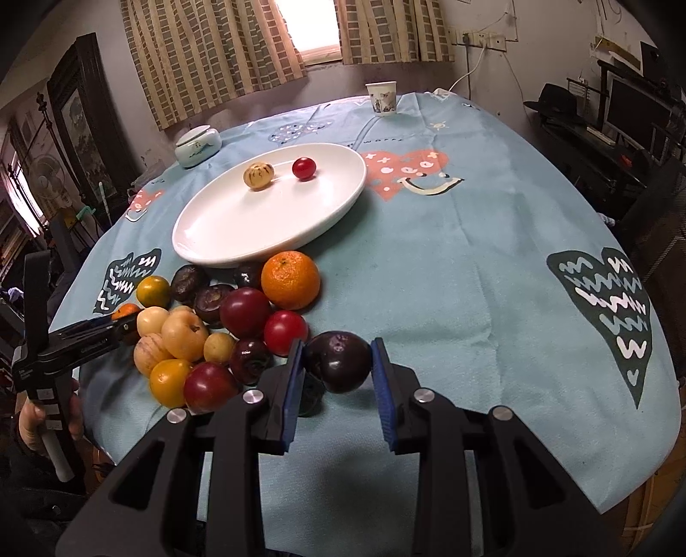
Next: the spot at (271, 279) or the dark plum at (338, 360), which is closer to the camera?
the dark plum at (338, 360)

When you look at this photo, can you tell me which of the two, the spot at (472, 91) or the spot at (338, 314), is positioned farther away from the camera that took it?
the spot at (472, 91)

Depth of the spot at (482, 244) from the viewer, in mm?
211 millimeters

